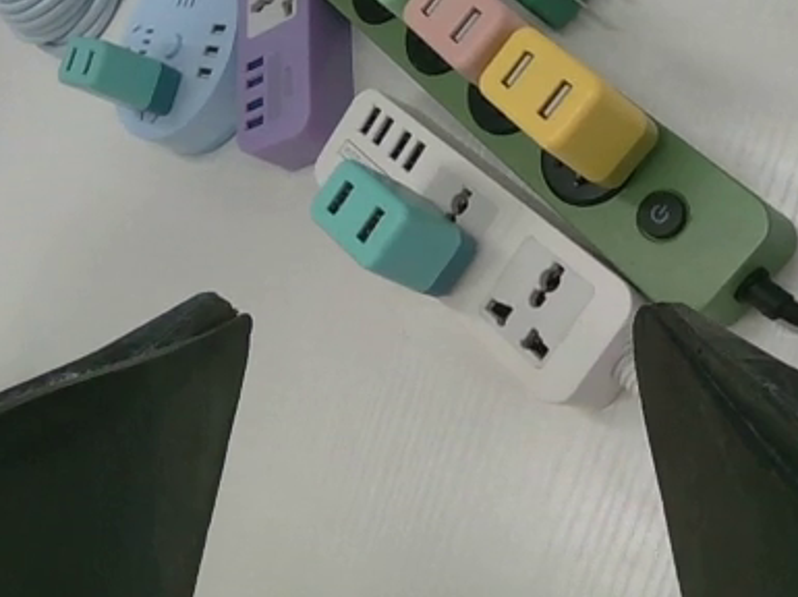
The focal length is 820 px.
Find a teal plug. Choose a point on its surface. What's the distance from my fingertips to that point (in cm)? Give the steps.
Where the fingertips would meet: pixel (436, 315), depth ≈ 14.9 cm
Teal plug: pixel (388, 229), depth ≈ 26.2 cm
Ahead = object depth − fingertip depth = 26.2 − 14.9 = 11.3 cm
Right of the fingertips ≈ -1.7 cm
Down from the fingertips ≈ -1.4 cm
Total distance = √(ahead² + right² + down²) = √(11.3² + (-1.7)² + (-1.4)²) = 11.5 cm
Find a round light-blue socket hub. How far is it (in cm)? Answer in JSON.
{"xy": [177, 52], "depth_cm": 43.8}
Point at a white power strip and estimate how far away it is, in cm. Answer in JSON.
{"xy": [560, 303], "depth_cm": 27.1}
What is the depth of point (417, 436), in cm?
33.0
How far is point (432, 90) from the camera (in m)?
0.329
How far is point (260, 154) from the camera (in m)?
0.387
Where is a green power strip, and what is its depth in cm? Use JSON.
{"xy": [705, 210], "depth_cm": 25.2}
